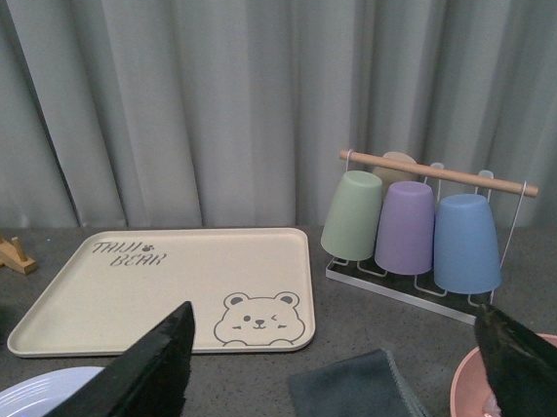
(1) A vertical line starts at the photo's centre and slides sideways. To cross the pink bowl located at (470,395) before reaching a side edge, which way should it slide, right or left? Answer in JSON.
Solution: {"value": "right"}
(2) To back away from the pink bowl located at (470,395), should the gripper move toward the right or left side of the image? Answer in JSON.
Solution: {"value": "left"}
